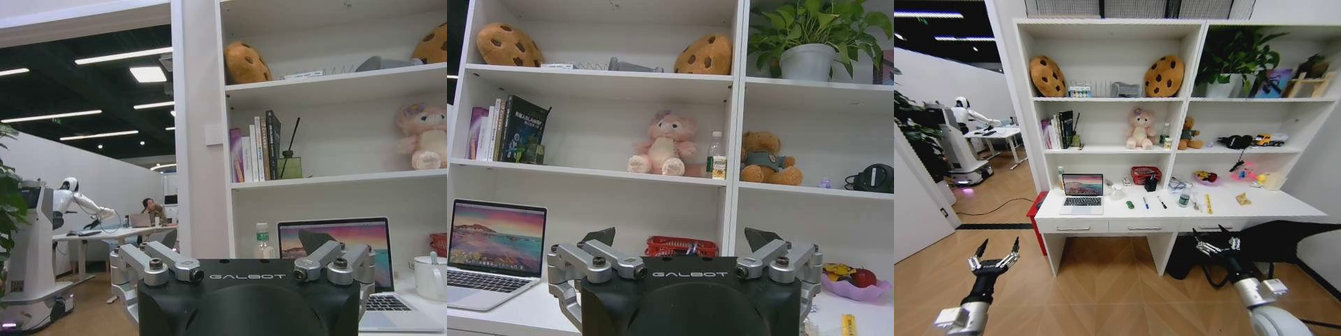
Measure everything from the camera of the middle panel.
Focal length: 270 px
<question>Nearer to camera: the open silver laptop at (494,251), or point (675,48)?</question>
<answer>the open silver laptop at (494,251)</answer>
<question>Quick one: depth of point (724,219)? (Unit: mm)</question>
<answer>868 millimetres</answer>
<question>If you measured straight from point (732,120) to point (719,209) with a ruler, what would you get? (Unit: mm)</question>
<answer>337 millimetres</answer>
